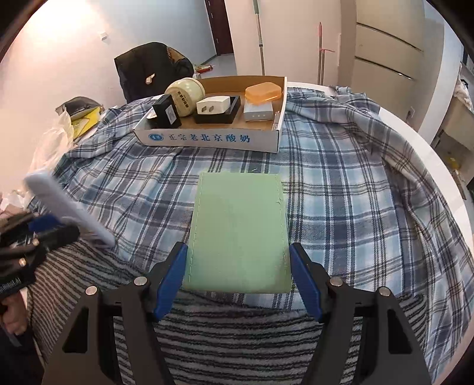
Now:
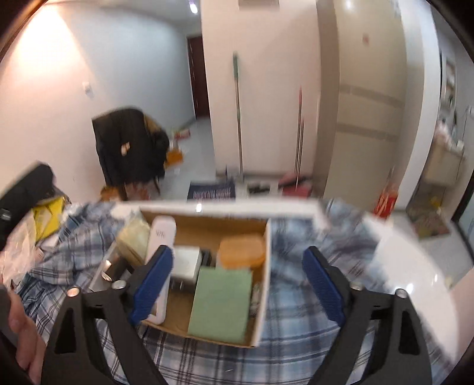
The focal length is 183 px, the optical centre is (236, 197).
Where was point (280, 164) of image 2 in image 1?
hidden
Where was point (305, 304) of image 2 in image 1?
[320, 132]
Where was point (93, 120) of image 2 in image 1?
[115, 58]
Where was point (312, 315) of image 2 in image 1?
[327, 139]
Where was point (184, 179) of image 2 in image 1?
hidden
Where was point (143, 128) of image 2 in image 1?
[167, 58]
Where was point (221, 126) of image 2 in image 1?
[244, 54]
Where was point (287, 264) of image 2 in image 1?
[303, 107]
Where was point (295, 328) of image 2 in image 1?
[313, 145]
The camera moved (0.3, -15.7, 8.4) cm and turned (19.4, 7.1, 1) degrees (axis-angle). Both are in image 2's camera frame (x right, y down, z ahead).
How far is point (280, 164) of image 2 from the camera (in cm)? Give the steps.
Match in image 1: hidden, so can't triangulate
Estimated depth ≈ 163.2 cm
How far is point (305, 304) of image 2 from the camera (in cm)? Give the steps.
Match in image 1: (320, 132)
Lens distortion: too large to triangulate
Estimated depth ≈ 20.2 cm
